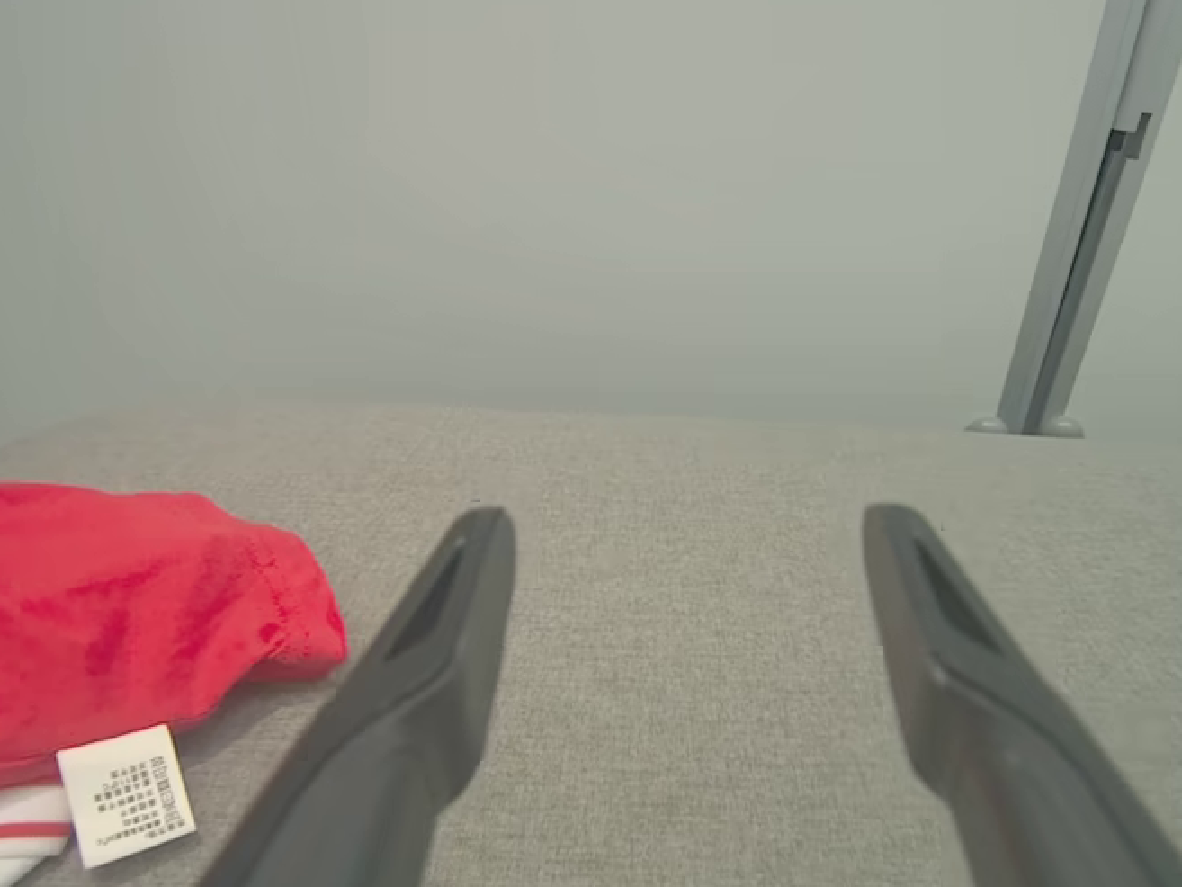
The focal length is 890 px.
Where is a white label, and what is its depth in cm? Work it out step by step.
Location: (123, 774)
Edge pixels: (111, 739), (140, 850)
Span in pixels = sqrt((140 - 111)**2 + (850 - 739)**2) = 115 px
True span ~ 3.0 cm
Distance from the camera = focal length * true span / span in pixels = 890 * 3.0 / 115 = 23.2 cm
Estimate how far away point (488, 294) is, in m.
0.724
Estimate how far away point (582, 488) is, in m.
0.394
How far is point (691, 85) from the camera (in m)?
0.648
